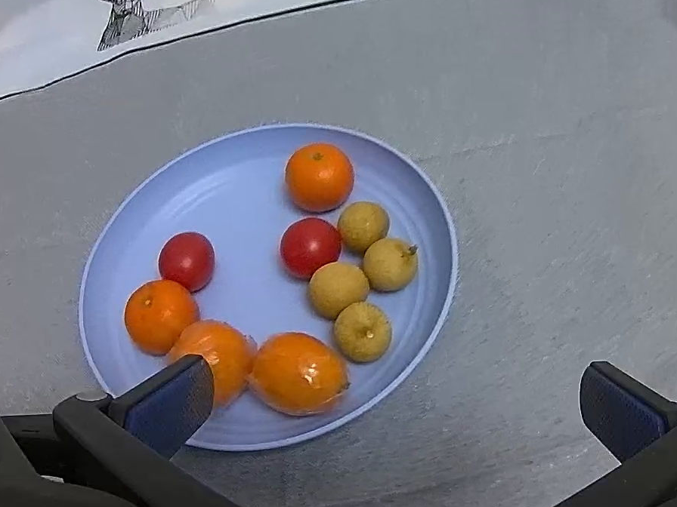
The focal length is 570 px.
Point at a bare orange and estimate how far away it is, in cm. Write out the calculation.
Location: (318, 178)
Opposite edges: (284, 178), (354, 178)
Span in the image = 354 − 284 = 70 px
Actual span ≈ 4.0 cm
Distance from the camera = focal length × actual span ÷ span in the image = 570 × 4.0 ÷ 70 = 32.6 cm
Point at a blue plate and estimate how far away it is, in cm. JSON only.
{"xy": [116, 253], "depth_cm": 30.1}
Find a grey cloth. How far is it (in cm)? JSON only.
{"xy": [630, 193], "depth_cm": 32.0}
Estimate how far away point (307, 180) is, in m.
0.31
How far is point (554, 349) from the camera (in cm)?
26.2
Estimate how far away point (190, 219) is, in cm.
32.8
